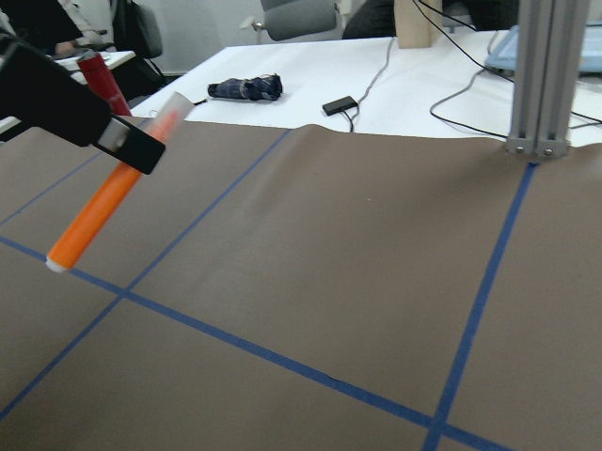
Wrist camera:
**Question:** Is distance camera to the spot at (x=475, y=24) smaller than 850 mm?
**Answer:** No.

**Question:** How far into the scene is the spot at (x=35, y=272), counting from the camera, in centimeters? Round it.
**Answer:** About 64 cm.

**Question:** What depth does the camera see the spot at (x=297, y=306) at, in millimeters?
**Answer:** About 463 mm.

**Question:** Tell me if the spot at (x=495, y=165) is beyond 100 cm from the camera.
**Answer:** No.

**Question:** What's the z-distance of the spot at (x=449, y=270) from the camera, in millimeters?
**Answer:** About 449 mm.

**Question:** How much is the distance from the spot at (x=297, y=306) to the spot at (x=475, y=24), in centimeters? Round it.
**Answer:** About 126 cm.

